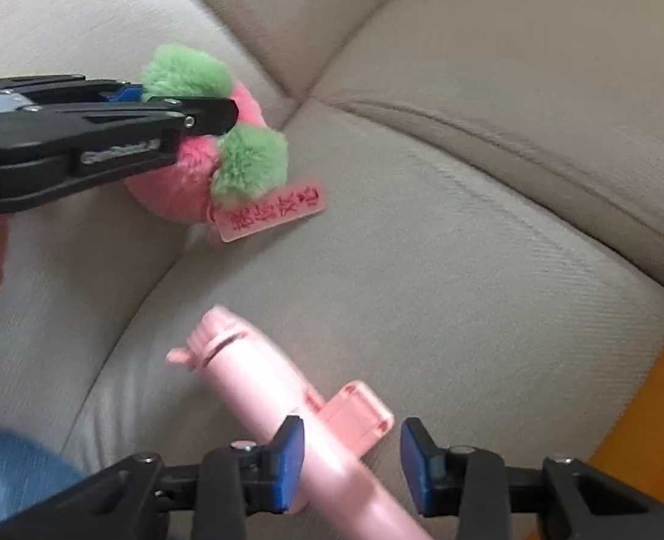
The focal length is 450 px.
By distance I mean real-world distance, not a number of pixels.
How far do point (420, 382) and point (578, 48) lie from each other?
0.242 m

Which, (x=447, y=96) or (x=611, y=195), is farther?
(x=447, y=96)

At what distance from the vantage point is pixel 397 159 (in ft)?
0.890

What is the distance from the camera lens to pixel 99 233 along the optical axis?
0.295 metres

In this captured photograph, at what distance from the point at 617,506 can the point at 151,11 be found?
335 mm

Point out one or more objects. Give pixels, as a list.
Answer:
- pink selfie stick [264,379]

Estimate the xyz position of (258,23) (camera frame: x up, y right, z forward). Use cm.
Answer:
(18.7, -5.6, 30.1)

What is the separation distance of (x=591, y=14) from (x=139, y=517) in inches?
14.35

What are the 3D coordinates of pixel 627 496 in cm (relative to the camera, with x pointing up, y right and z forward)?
(-4.0, 5.4, 6.2)

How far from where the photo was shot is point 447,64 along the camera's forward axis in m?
0.286

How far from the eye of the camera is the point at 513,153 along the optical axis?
0.244 metres

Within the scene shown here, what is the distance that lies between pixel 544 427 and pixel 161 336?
245mm

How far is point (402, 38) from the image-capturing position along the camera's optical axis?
31.9 cm

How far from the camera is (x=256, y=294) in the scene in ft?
0.899

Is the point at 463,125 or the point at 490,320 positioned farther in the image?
the point at 463,125

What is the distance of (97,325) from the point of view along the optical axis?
32.5 centimetres

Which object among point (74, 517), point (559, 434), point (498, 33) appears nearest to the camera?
point (74, 517)

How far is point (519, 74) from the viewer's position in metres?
0.258
